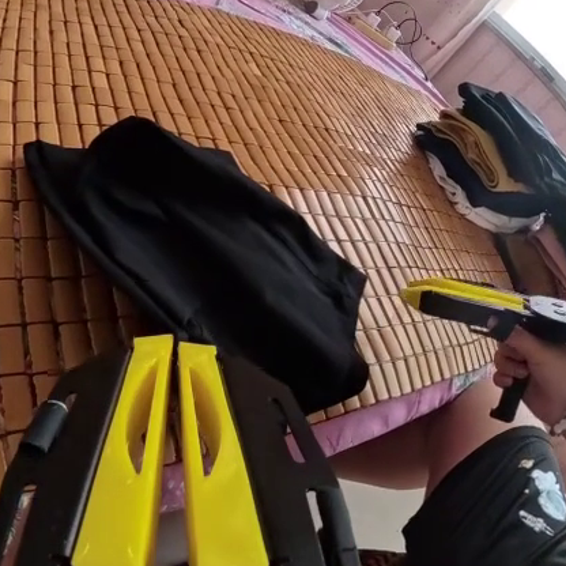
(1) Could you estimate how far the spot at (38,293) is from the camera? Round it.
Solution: 25 centimeters
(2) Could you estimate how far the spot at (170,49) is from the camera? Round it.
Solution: 56 centimeters
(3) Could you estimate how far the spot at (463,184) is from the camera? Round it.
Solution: 78 centimeters
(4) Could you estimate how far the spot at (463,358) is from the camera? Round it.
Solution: 54 centimeters
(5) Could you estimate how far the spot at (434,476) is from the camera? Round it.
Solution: 48 centimeters
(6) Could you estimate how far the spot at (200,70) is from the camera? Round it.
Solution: 57 centimeters
